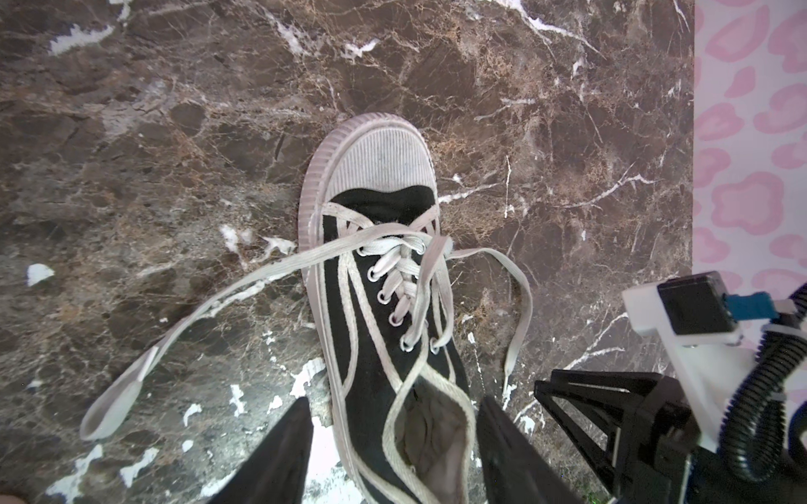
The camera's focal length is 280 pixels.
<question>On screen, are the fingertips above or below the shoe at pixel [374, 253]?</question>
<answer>below</answer>
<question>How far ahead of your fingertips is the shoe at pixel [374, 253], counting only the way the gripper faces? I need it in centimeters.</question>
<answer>9</answer>
